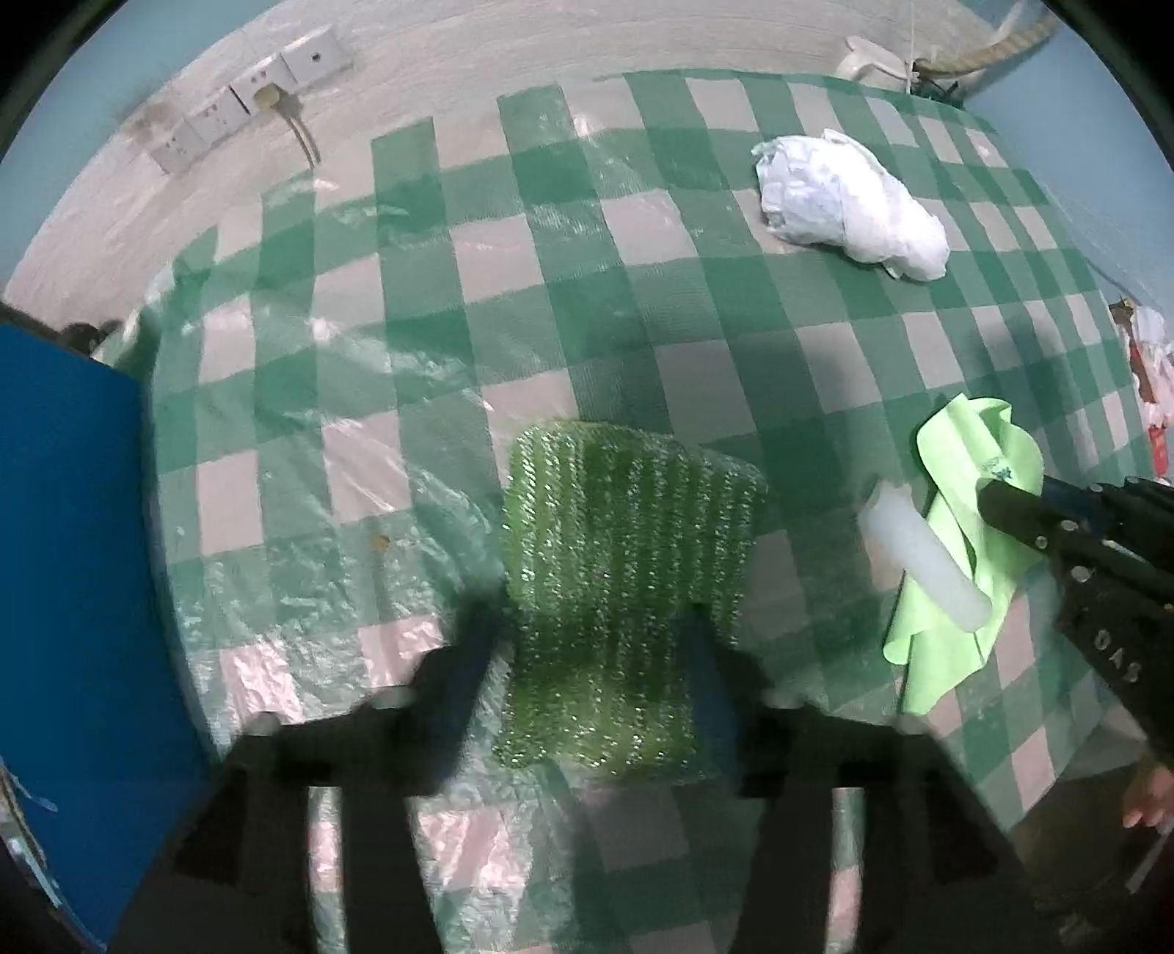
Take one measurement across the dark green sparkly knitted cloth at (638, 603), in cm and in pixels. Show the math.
Physical size ≈ 7.3 cm
Edge pixels: (506, 592), (741, 613)
Size in the image = √((741 − 506)² + (613 − 592)²) = 236 px
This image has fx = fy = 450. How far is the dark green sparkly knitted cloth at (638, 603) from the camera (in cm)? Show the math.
Distance = focal length × physical size ÷ size in the image = 450 × 7.3 ÷ 236 = 13.9 cm
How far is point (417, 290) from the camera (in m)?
0.147
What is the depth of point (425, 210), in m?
0.147
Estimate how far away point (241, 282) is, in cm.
13.9
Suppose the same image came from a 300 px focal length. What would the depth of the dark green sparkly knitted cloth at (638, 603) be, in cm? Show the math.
Distance = focal length × physical size ÷ size in the image = 300 × 7.3 ÷ 236 = 9.3 cm
